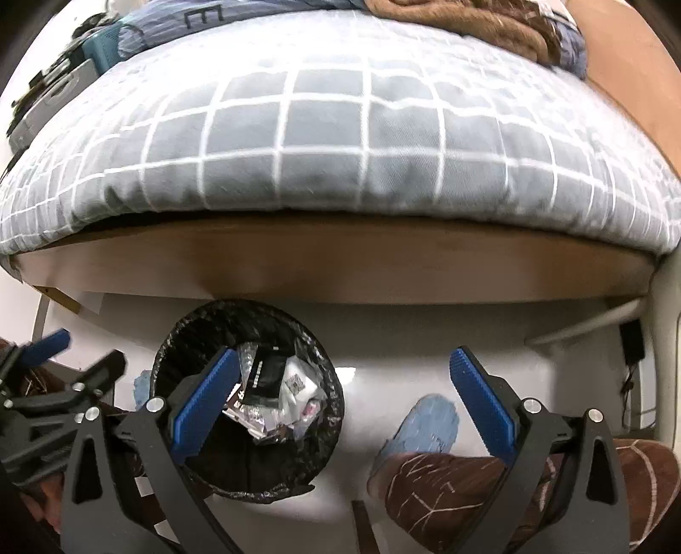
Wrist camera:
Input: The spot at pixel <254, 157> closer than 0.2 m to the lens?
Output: Yes
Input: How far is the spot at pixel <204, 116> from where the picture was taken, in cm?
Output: It's about 12.6 cm away.
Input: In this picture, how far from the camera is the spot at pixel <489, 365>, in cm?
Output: Close to 55.5 cm.
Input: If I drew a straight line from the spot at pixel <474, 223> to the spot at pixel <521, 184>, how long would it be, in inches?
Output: Approximately 2.4 in.
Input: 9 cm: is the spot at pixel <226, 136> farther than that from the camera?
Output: Yes
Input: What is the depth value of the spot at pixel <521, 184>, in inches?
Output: The camera is 5.7 in from the spot at pixel <521, 184>.
